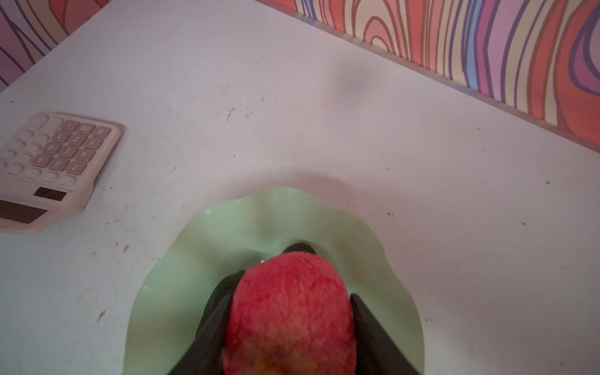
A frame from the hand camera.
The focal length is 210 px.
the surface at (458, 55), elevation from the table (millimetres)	15
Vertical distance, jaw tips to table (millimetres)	146
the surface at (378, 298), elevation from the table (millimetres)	42
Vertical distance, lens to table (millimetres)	252
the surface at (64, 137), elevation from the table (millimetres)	18
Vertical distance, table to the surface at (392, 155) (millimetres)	0
